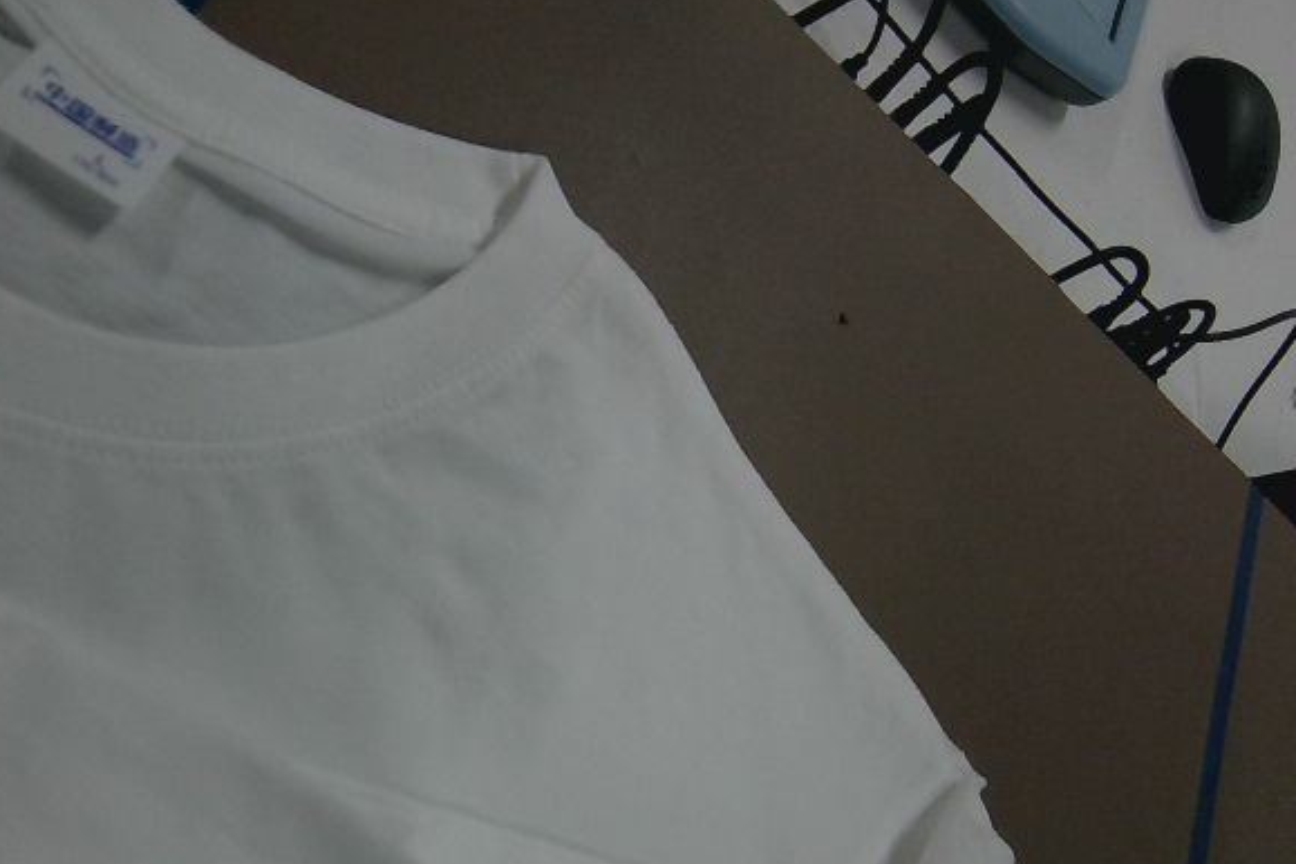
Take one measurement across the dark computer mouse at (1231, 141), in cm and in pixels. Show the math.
Real size ≈ 10.6 cm
Opposite edges: (1203, 56), (1257, 215)
Size in pixels = sqrt((1257 - 1203)^2 + (215 - 56)^2) = 168 px
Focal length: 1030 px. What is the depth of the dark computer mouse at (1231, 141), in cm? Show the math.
Distance from the camera = focal length * real size / size in pixels = 1030 * 10.6 / 168 = 65.0 cm
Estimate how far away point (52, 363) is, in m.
0.193
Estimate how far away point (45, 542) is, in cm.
18.7
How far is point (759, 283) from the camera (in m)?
0.294
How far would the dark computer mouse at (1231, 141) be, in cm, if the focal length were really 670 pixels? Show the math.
Distance from the camera = focal length * real size / size in pixels = 670 * 10.6 / 168 = 42.3 cm
